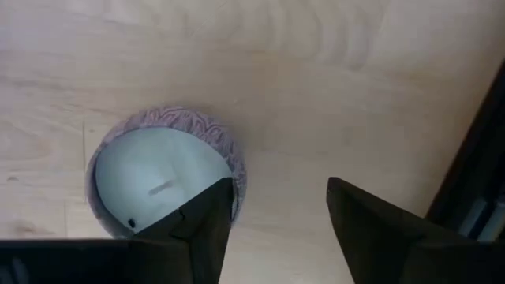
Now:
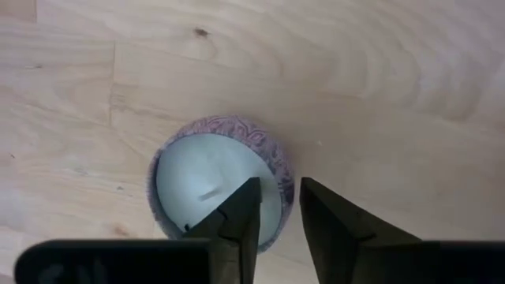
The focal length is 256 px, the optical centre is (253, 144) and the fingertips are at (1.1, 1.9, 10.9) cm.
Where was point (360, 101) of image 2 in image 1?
[270, 56]
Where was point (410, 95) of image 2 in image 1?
[313, 46]
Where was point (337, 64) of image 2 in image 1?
[244, 16]
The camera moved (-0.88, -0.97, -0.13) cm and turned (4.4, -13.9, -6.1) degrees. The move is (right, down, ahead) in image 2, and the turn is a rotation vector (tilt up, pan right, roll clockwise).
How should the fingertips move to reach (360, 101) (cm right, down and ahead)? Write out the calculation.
In image 1: (270, 56)
Lens distortion: small
With the camera's turn undone = (270, 56) rotated by (-4.4, 13.9, 6.1) degrees = (342, 79)
Shift in y = 79 - 101 = -22 px
Pixels from centre = 79 - 144 = -65 px
Depth = (focal length * move down - pixels from centre * move ahead) / shift = (256 * (-0.97) - (-65) * (-0.13)) / (-22) = (-248.32 - 8.45) / (-22) = -256.77 / (-22) = 11.7 cm
Right of the camera = (x - centre x) * depth / focal length = (360 - 253) * 11.7 / 256 = 4.9 cm
Down from the camera = (y - centre y) * depth / focal length = (101 - 144) * 11.7 / 256 = -2.0 cm
From the fingertips = (right, down, depth) - fingertips = (4.9, -2.0, 11.7) - (1.1, 1.9, 10.9) = (3.8, -3.9, 0.8) cm
Between the fingers? no
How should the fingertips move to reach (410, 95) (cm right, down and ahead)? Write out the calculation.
In image 1: (313, 46)
Lens distortion: small
With the camera's turn undone = (313, 46) rotated by (-4.4, 13.9, 6.1) degrees = (391, 70)
Shift in y = 70 - 95 = -25 px
Pixels from centre = 70 - 144 = -74 px
Depth = (focal length * move down - pixels from centre * move ahead) / shift = (256 * (-0.97) - (-74) * (-0.13)) / (-25) = (-248.32 - 9.62) / (-25) = -257.94 / (-25) = 10.3 cm
Right of the camera = (x - centre x) * depth / focal length = (410 - 253) * 10.3 / 256 = 6.3 cm
Down from the camera = (y - centre y) * depth / focal length = (95 - 144) * 10.3 / 256 = -2.0 cm
From the fingertips = (right, down, depth) - fingertips = (6.3, -2.0, 10.3) - (1.1, 1.9, 10.9) = (5.2, -3.9, -0.6) cm
Between the fingers? no
